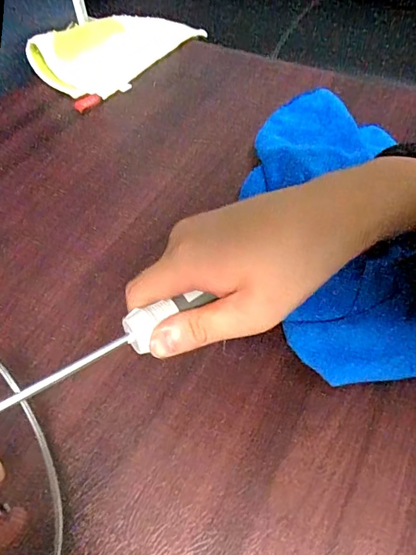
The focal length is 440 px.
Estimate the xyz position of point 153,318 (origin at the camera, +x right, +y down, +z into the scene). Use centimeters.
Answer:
(-2.8, 2.1, 22.5)

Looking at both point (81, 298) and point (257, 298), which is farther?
point (81, 298)

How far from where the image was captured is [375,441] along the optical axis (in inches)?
11.15

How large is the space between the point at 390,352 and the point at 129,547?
20.0 cm

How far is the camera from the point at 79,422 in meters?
0.298

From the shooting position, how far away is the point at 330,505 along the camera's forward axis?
0.261 meters

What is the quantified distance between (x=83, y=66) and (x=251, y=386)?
0.505 m

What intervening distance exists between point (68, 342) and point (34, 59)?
41.7 centimetres

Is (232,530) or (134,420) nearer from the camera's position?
(232,530)

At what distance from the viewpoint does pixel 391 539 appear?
0.250 metres

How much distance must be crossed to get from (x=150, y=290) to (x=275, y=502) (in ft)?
0.494

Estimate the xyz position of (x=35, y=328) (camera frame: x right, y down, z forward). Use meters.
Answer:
(-0.135, 0.040, 0.346)

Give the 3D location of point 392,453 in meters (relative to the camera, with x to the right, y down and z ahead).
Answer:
(0.116, 0.111, 0.279)

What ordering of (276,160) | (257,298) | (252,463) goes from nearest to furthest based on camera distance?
(257,298), (252,463), (276,160)

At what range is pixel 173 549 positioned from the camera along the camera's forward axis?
9.87 inches

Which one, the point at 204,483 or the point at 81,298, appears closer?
the point at 204,483

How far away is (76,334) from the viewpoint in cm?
33.8

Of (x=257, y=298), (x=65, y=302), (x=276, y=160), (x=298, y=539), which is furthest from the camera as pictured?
(x=276, y=160)

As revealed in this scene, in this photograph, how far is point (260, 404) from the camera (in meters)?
0.299

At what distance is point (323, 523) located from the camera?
0.256 metres

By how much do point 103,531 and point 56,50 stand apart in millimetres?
580

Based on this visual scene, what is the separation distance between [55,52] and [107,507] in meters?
0.563

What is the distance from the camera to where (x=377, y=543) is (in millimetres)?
249
